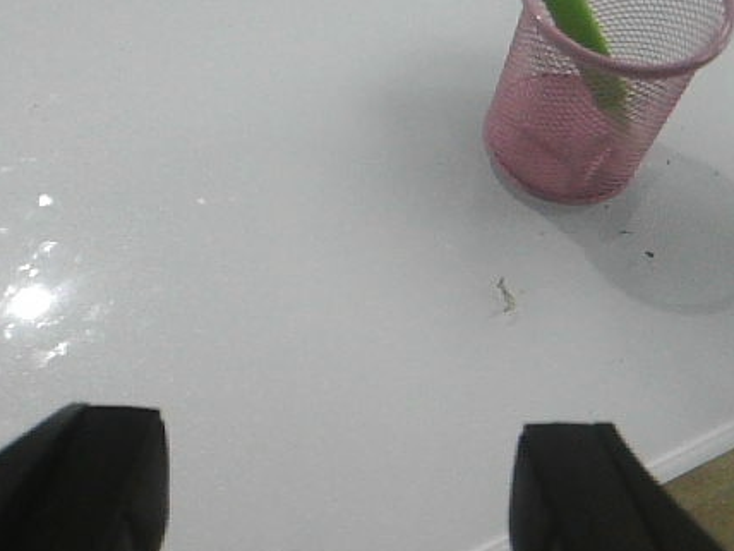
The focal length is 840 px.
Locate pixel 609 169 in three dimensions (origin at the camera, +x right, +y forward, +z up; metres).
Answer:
(0.114, 0.397, 0.050)

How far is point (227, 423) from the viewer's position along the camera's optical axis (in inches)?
13.99

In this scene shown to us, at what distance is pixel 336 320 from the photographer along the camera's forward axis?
0.382 m

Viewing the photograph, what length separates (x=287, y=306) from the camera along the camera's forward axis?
384 millimetres

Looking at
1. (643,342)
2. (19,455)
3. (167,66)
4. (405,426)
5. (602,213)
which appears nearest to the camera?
(19,455)

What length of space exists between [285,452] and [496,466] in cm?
8.9

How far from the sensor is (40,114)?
1.396 ft

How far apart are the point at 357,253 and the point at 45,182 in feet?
0.509

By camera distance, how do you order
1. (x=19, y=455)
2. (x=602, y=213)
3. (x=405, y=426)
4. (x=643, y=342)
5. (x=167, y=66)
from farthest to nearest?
1. (x=167, y=66)
2. (x=602, y=213)
3. (x=643, y=342)
4. (x=405, y=426)
5. (x=19, y=455)

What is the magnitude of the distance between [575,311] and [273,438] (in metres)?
0.150

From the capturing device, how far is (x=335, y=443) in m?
0.354

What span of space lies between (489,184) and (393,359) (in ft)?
0.354

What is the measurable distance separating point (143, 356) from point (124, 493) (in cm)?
28.2

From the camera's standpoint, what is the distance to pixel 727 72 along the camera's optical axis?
0.468m

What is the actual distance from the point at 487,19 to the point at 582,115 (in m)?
0.135

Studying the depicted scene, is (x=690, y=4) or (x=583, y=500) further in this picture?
(x=690, y=4)

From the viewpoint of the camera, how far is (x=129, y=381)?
36.1 centimetres

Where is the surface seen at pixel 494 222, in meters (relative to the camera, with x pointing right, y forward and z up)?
(0.062, 0.412, 0.026)

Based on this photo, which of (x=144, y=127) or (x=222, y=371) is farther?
(x=144, y=127)

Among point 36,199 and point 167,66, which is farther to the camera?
point 167,66

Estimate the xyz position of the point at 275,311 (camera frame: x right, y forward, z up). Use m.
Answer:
(-0.042, 0.382, -0.016)

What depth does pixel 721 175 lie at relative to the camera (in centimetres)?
43.3

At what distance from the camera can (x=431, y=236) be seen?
406 mm
